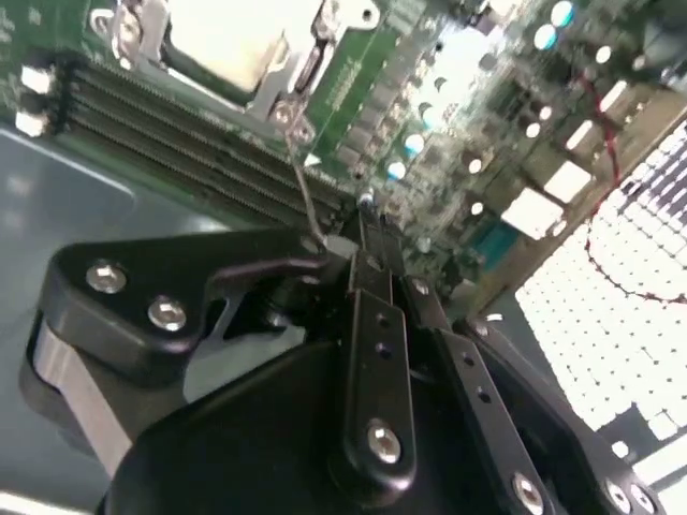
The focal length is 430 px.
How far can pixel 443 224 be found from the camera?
22.0 cm

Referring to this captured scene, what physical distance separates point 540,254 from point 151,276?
170 millimetres

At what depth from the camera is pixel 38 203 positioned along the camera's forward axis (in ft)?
0.599

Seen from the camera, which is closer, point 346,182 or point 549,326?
point 549,326

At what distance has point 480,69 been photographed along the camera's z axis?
0.590 feet

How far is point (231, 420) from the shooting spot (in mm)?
62

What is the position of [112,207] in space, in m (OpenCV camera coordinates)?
(-0.105, -0.022, 0.193)

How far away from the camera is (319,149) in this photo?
0.200m

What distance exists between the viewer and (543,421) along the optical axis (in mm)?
93

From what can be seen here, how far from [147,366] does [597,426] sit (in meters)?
0.137

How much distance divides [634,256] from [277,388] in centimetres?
13.9

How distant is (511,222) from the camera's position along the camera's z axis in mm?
186

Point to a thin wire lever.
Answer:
(305, 191)

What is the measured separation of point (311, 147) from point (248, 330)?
120 millimetres

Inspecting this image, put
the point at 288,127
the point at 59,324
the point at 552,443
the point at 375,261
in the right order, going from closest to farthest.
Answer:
1. the point at 59,324
2. the point at 552,443
3. the point at 375,261
4. the point at 288,127

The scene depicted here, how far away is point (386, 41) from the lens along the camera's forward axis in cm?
17.5

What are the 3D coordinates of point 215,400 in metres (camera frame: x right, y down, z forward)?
(-0.019, 0.022, 0.065)

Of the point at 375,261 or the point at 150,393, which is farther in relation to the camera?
the point at 375,261
